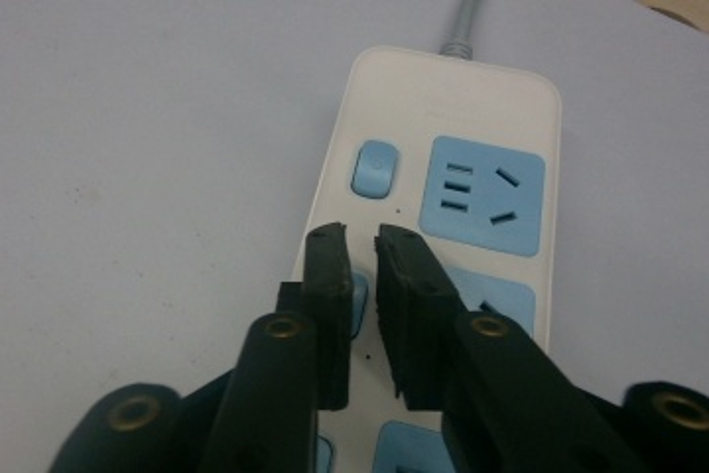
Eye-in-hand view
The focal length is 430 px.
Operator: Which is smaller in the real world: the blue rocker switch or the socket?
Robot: blue rocker switch
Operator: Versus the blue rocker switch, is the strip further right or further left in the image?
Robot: right
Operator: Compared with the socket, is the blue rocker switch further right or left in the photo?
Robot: left
